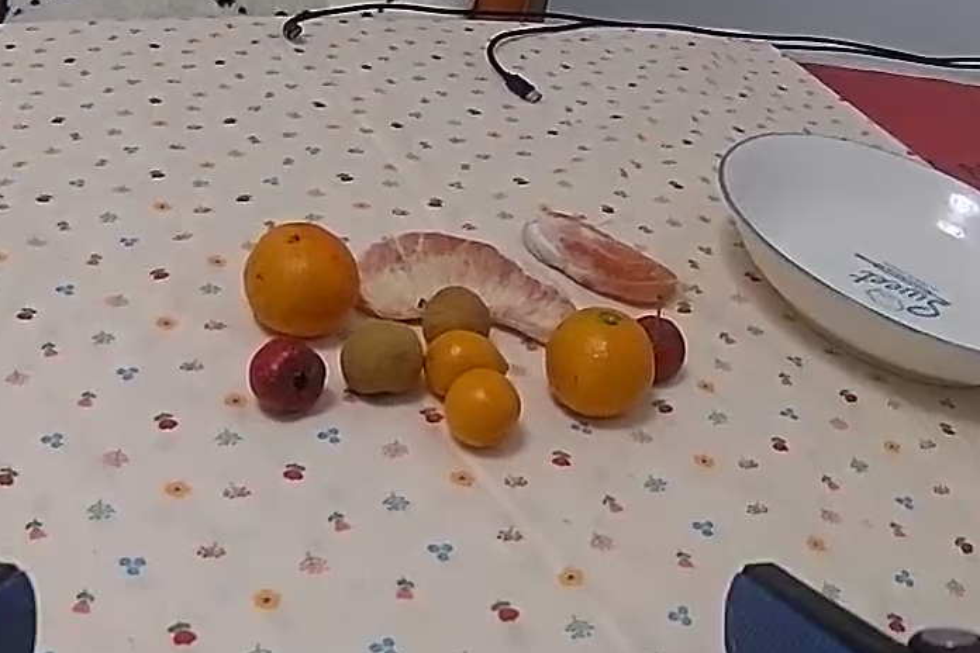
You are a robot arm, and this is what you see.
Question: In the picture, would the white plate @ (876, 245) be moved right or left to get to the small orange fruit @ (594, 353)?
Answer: left

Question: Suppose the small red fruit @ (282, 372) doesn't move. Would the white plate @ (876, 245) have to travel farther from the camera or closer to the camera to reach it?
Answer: closer

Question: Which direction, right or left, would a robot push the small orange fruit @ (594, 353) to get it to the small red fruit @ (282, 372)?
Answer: left

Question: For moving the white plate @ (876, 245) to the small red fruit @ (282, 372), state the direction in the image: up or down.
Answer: down

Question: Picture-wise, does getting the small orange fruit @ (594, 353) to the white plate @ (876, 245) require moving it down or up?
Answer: up

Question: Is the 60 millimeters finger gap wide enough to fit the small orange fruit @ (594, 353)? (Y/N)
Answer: Y.

